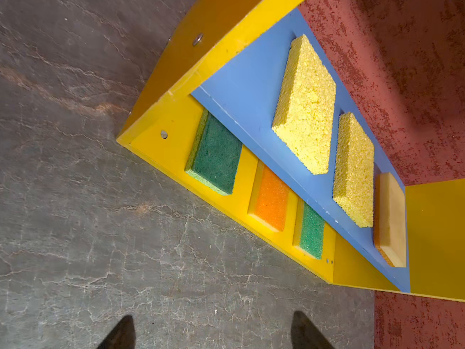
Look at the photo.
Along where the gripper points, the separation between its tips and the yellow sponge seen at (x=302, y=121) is 6 inches.
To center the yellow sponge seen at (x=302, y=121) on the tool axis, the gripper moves 3 inches right and 2 inches up.
